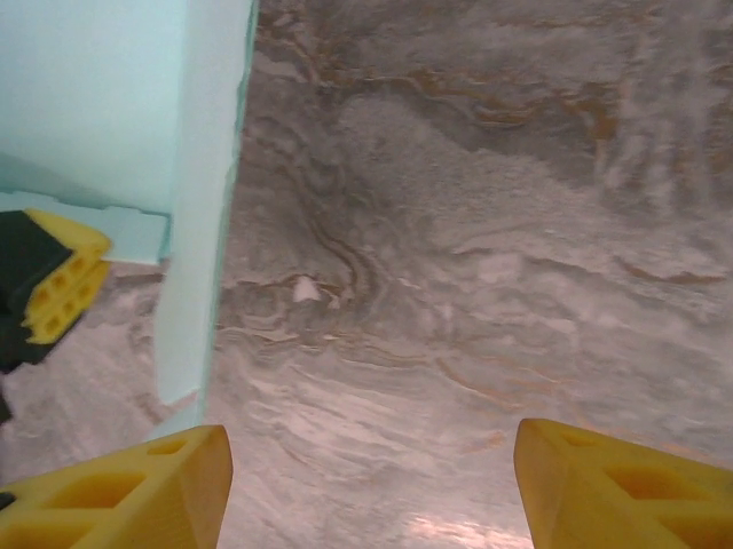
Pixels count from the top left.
> From where the camera stands, is pixel <699, 383> or pixel <121, 72> closer?
a. pixel <699, 383> b. pixel <121, 72>
a.
> How far off is pixel <247, 332> from whoever took this picture?
a. 33.6 cm b. 84.6 cm c. 53.3 cm
a.
> Given pixel <645, 160> and pixel <123, 165>, return the one farther from the camera.
a. pixel <123, 165> b. pixel <645, 160>
a.
